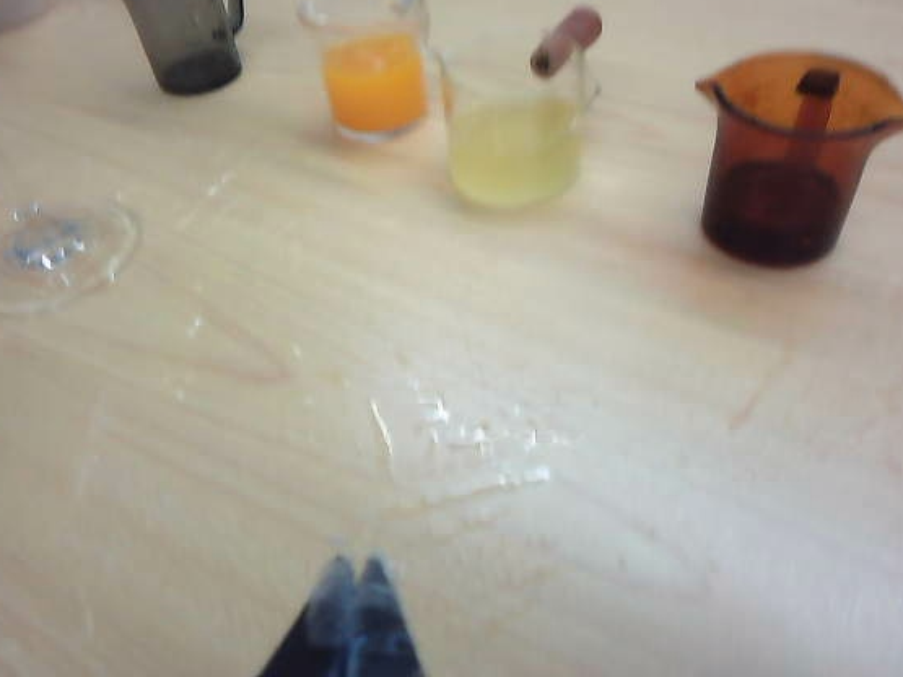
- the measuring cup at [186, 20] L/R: left
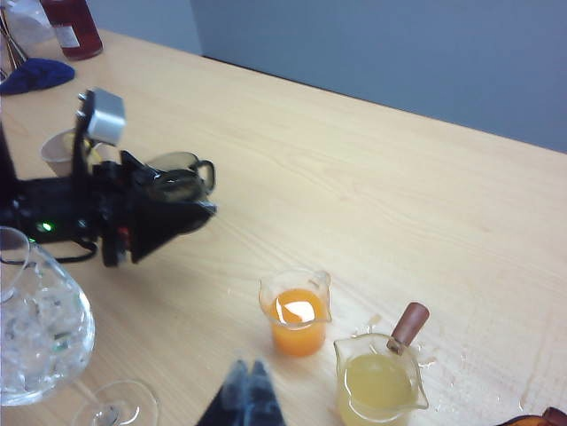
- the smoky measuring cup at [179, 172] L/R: left
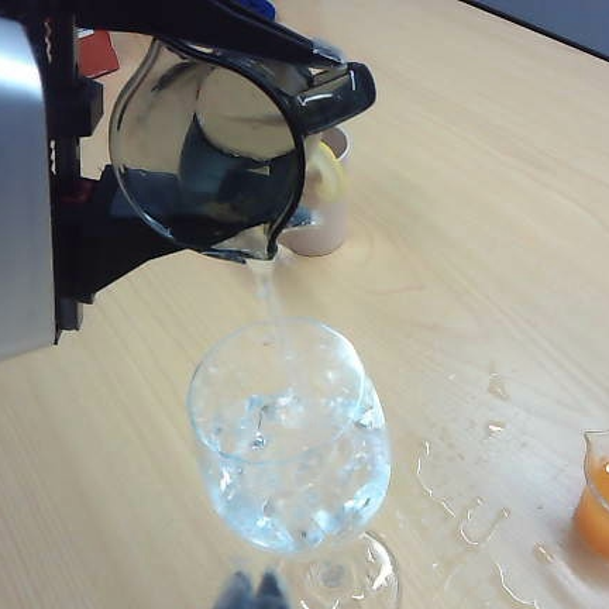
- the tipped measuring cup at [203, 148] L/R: left
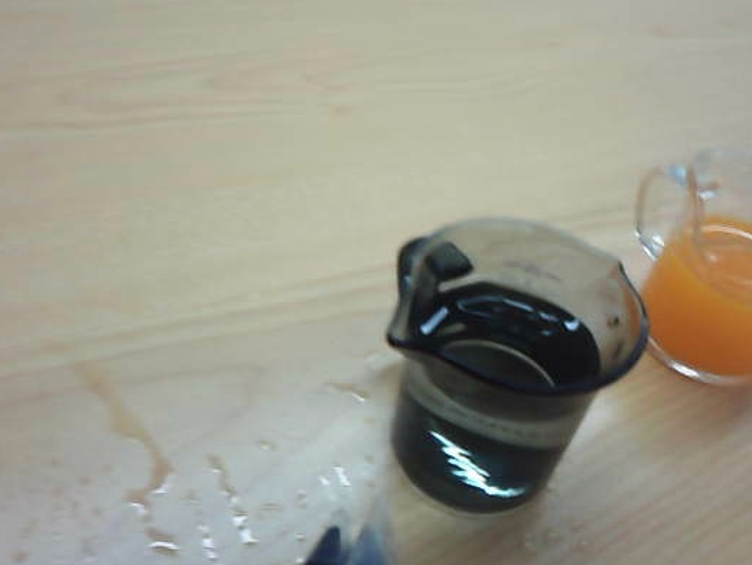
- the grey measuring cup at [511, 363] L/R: right
